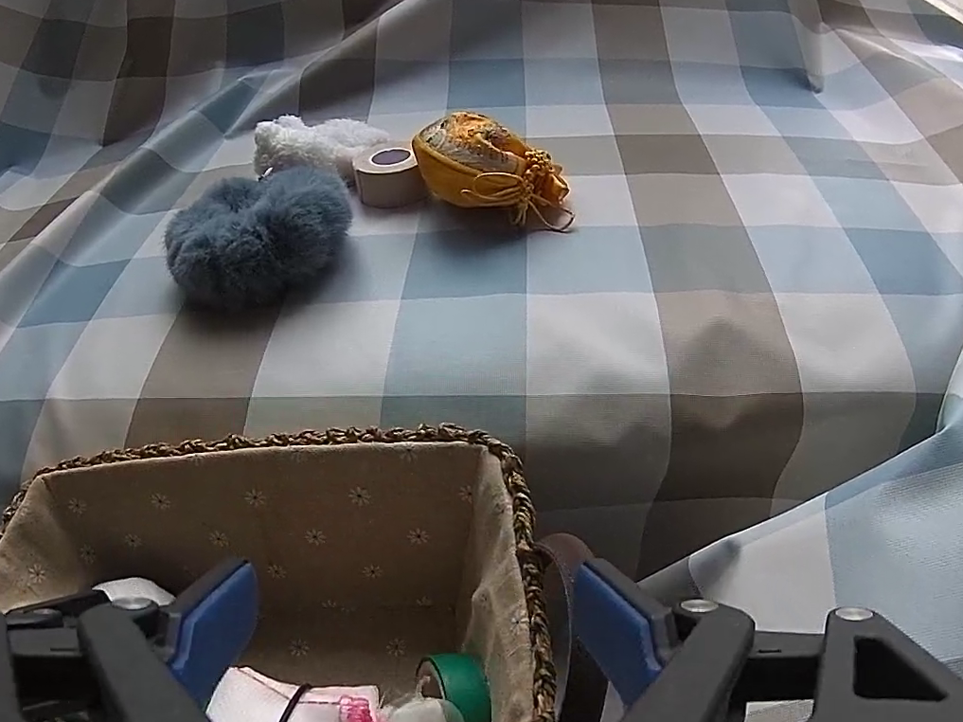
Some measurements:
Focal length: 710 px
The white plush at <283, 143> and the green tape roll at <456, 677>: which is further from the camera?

the white plush

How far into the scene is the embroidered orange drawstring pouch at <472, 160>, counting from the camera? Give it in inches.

14 inches

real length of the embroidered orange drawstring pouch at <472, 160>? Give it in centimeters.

9 centimeters

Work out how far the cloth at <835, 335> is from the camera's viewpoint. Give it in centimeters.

29 centimeters

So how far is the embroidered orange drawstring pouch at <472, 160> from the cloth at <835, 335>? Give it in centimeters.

20 centimeters

